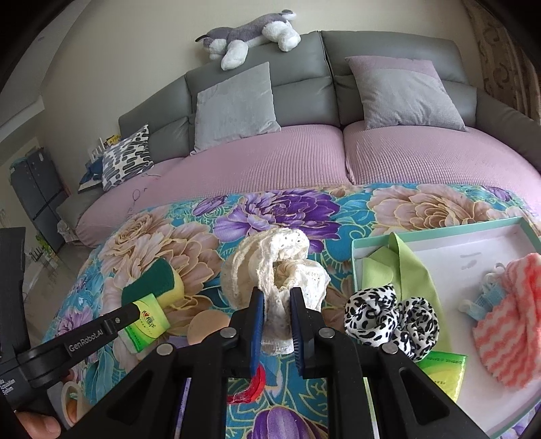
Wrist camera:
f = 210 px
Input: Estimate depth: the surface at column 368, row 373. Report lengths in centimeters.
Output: ~6.2 centimeters
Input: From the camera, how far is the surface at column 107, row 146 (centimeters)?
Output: ~130.0 centimeters
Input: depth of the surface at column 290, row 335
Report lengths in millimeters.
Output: ~115 millimeters
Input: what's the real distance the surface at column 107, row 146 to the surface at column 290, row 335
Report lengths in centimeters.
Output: ~214.8 centimeters
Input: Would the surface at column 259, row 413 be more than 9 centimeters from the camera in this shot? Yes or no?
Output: yes
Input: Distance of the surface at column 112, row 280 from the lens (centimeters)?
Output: ~30.5 centimeters
